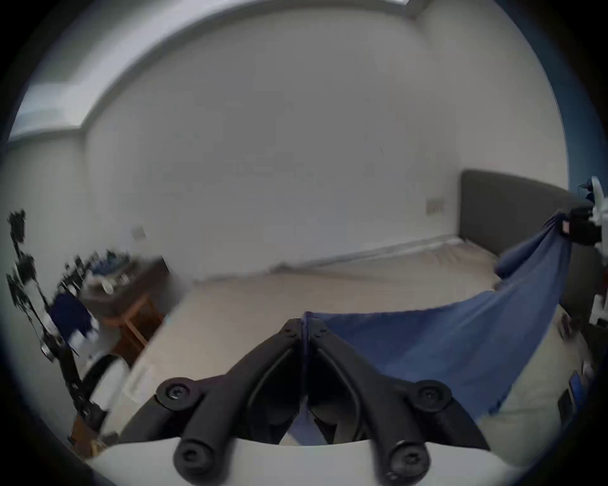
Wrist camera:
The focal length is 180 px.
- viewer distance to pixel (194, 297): 37.4 inches
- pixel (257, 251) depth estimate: 43.9 inches
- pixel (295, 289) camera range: 34.7 inches
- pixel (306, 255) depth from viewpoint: 44.4 inches
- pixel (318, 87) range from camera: 29.2 inches
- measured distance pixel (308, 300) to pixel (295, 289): 4.7 inches
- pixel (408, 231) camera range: 41.8 inches
